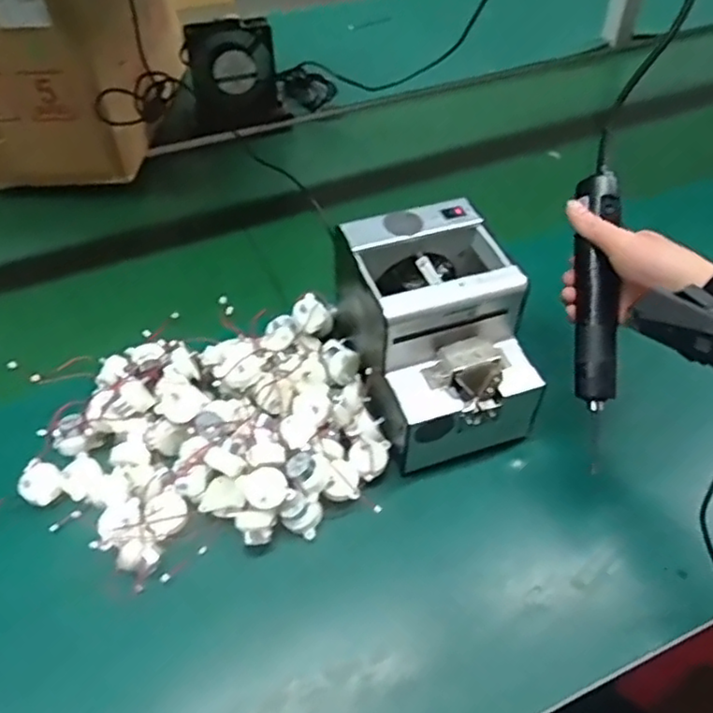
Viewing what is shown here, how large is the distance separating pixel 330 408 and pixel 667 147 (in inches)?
31.20

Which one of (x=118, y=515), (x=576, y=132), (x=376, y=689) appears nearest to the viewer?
(x=376, y=689)

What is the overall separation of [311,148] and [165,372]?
578 millimetres

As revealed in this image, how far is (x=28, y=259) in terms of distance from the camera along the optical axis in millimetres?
813

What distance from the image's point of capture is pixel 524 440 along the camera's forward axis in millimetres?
593

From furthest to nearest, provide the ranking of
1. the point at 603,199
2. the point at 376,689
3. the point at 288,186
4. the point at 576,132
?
the point at 576,132
the point at 288,186
the point at 603,199
the point at 376,689

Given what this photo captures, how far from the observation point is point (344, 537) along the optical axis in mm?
535

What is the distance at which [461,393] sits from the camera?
531mm

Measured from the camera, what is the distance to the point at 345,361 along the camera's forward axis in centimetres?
58.5

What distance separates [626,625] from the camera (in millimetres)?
506

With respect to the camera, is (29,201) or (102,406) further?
(29,201)

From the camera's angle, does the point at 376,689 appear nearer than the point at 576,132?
Yes

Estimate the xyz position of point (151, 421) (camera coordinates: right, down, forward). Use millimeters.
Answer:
(-181, 57, 576)

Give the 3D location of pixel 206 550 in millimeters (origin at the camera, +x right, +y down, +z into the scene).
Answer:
(-120, 156, 524)

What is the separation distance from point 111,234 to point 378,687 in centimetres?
62.6

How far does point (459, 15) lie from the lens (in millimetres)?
1113

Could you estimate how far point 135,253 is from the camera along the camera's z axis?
32.05 inches

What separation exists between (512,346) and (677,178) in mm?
742

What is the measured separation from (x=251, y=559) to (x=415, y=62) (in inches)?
40.97

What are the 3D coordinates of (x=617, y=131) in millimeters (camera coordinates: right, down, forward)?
(438, -378, 1099)

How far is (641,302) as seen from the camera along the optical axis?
47.9 centimetres

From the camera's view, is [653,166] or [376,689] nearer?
[376,689]

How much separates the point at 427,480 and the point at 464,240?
21.5cm
